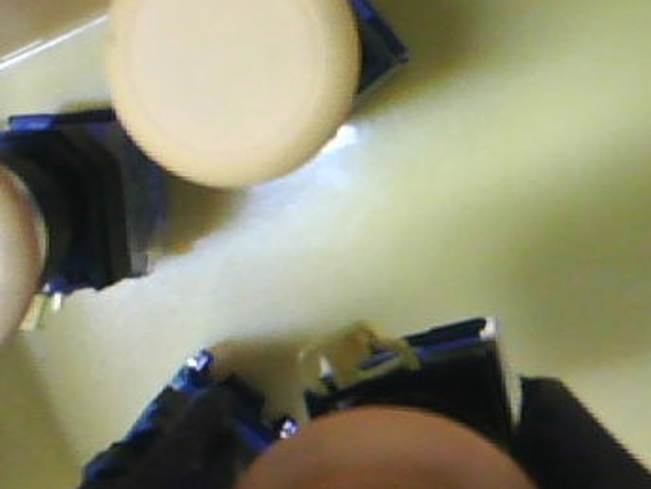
The point at (286, 74) or the point at (114, 328): which one is farther away from the camera?
(1) the point at (286, 74)
(2) the point at (114, 328)

2

i need the depth for the point at (407, 444)
(1) 5.9 centimeters
(2) 9.1 centimeters

2

distance the point at (646, 241) and the point at (38, 381)
(1) 7.3 centimeters
(2) 14.9 centimeters

2

distance from camera to the point at (256, 344)?
(1) 22.7 centimeters
(2) 45.9 centimeters
(3) 11.3 centimeters

1

If I'm looking through this camera, how far away is the point at (256, 427)?
(1) 45.6 centimeters
(2) 22.6 centimeters

2

From the camera, how far is the point at (38, 381)?
(1) 23.5 centimeters
(2) 40.6 centimeters

1

Check whether the distance from the camera to the point at (646, 241) is below 50 centimeters.
(1) Yes
(2) No

1

